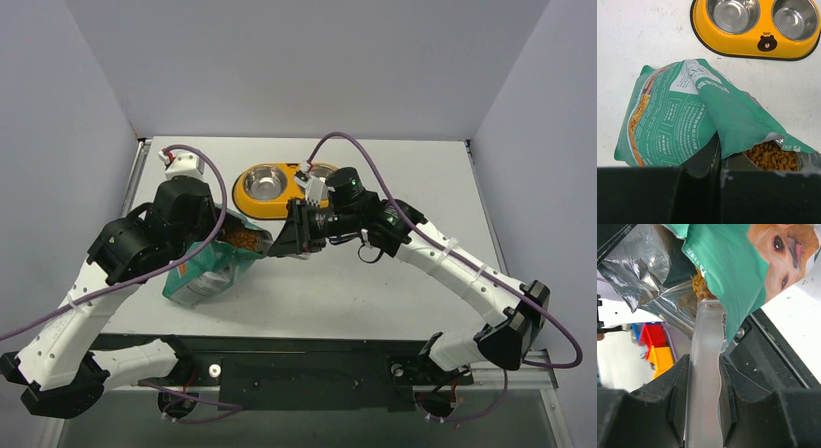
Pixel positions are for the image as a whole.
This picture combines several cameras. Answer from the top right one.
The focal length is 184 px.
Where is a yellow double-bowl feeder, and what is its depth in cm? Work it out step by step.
Location: (756, 42)
Endpoints: (693, 29), (820, 29)
Size in the image = 820 − 693 = 127 px
Physical size ≈ 34.9 cm
Distance from the camera = focal length × physical size / size in the image = 184 × 34.9 / 127 = 50.6 cm
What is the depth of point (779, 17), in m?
0.514
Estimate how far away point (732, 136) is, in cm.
10.6
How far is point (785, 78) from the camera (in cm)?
51.8
